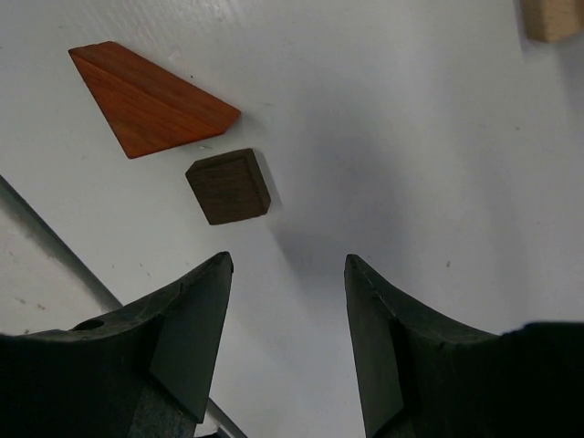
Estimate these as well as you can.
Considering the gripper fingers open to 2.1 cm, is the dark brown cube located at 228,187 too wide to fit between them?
yes
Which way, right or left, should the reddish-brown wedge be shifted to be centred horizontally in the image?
right
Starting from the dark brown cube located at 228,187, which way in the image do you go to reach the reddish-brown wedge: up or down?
up
